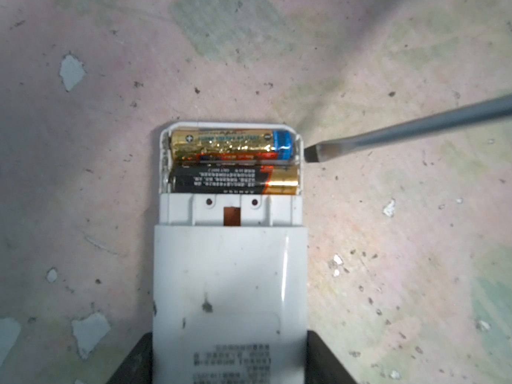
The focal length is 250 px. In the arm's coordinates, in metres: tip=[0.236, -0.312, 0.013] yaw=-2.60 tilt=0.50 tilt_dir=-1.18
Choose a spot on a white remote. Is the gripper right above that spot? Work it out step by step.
White remote: at (228, 283)
Going straight down, the gripper lands at: (225, 343)
Error right in the picture ≈ 0.000 m
Error up in the picture ≈ 0.023 m
Picture right, in the arm's axes = (cos(yaw), sin(yaw)) = (cos(-2.60), sin(-2.60)) = (-0.857, -0.516)
Picture up, in the arm's axes = (-sin(yaw), cos(yaw)) = (0.516, -0.857)
Move = error right × picture right + error up × picture up = 0.000 × (-0.857, -0.516) + 0.023 × (0.516, -0.857) = (0.012, -0.020) m
New position = tip + move = (0.236, -0.312) + (0.012, -0.020) = (0.248, -0.332) m
Length of the move = √(0.012² + (-0.020)²) = 0.023 m
Lined up (within 0.02 m)? 0.023 ≥ 0.02, so no
